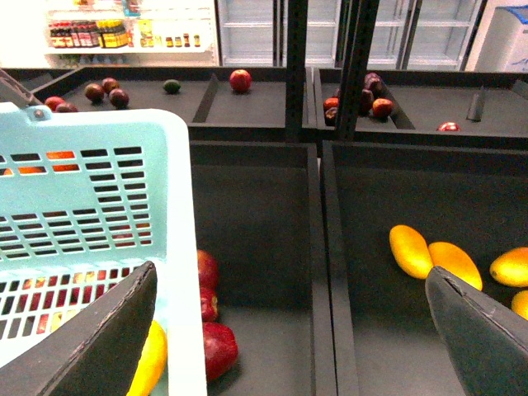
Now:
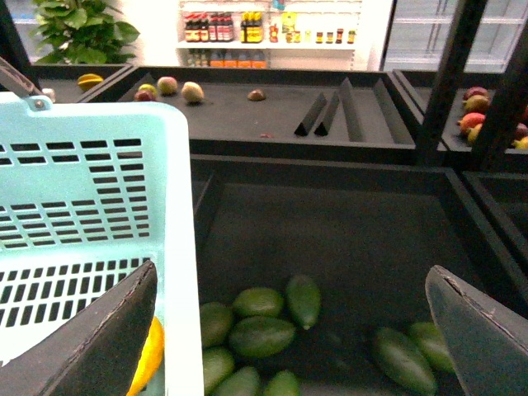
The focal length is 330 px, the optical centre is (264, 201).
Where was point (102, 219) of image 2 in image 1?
[104, 227]
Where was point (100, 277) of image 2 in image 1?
[102, 286]
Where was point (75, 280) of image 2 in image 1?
[77, 289]
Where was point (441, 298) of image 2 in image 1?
on the gripper
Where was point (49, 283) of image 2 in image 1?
[51, 293]
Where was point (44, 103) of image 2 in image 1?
[44, 113]
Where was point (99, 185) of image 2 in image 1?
[100, 193]
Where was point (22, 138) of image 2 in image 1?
[22, 148]
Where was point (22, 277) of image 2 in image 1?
[24, 287]
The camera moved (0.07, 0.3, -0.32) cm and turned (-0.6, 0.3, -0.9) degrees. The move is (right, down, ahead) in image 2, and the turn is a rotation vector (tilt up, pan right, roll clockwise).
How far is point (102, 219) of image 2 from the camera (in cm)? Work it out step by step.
Match in image 1: (104, 227)
Lens distortion: small
Without the rotation = (104, 227) rotated by (0.6, -0.3, 0.9) degrees = (102, 221)
Parallax in y = 221 - 219 = 2 px, too small to triangulate
Depth by eye ≈ 37.6 cm
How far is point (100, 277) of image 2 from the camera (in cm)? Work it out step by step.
Match in image 1: (102, 286)
Lens distortion: small
Without the rotation = (102, 286) rotated by (0.6, -0.3, 0.9) degrees = (99, 280)
Parallax in y = 280 - 277 = 3 px, too small to triangulate
Depth by eye ≈ 39.0 cm
